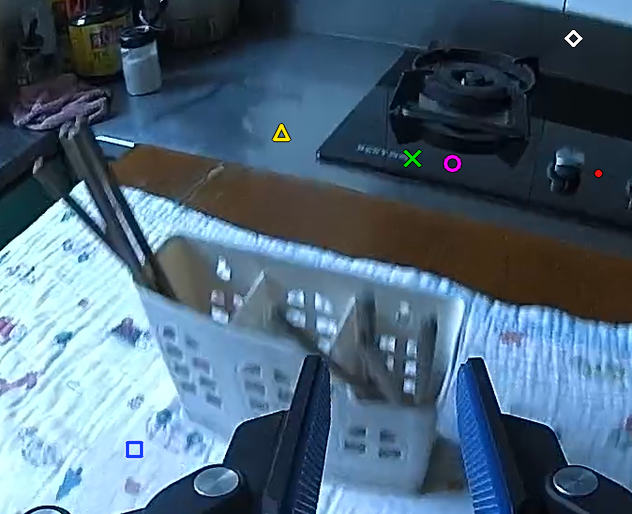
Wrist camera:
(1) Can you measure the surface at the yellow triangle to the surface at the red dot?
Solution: About 0.442m.
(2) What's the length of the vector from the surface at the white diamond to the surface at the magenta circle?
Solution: About 0.426m.
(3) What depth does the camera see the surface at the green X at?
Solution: About 0.736m.
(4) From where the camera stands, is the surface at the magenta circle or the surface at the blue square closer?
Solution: The surface at the blue square.
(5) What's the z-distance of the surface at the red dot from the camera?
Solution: About 0.705m.
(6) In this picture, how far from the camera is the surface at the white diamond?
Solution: About 0.905m.
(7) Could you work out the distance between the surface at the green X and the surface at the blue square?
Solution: About 0.503m.
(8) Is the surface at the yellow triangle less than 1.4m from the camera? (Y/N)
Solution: Y.
